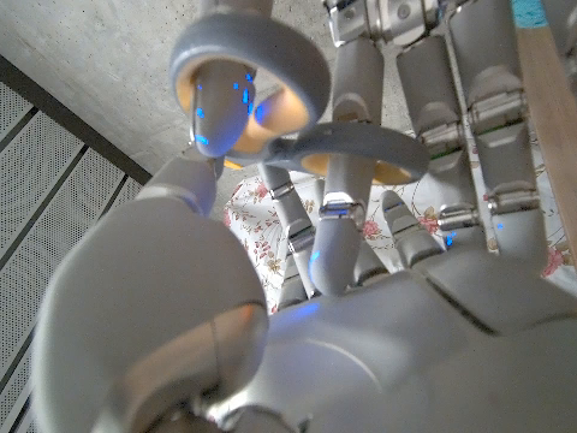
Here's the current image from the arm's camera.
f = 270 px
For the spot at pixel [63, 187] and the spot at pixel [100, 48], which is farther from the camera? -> the spot at pixel [63, 187]
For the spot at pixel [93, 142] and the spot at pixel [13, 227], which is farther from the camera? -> the spot at pixel [93, 142]
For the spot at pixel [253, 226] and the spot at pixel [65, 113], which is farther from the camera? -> the spot at pixel [65, 113]
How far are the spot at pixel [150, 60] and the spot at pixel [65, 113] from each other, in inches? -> 22.1 inches
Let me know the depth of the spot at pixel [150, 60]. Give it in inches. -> 34.6 inches
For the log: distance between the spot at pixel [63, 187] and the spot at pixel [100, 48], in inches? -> 21.8 inches
